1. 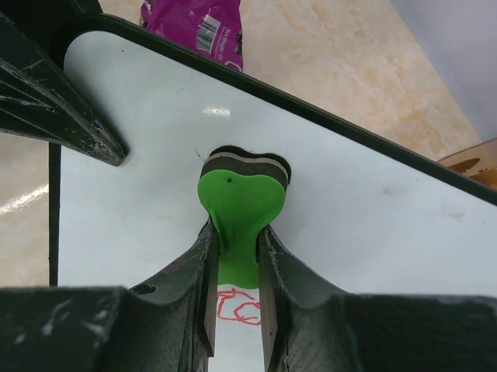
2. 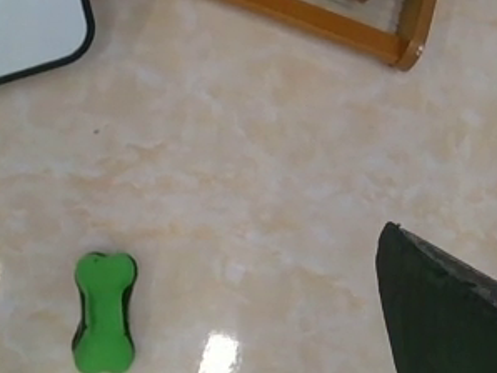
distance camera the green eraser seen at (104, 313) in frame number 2 Approx. 0.404 m.
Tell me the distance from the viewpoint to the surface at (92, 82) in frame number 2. Approx. 0.450 m.
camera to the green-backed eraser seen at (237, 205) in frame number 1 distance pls Approx. 0.127 m.
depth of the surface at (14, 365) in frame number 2 Approx. 0.407 m.
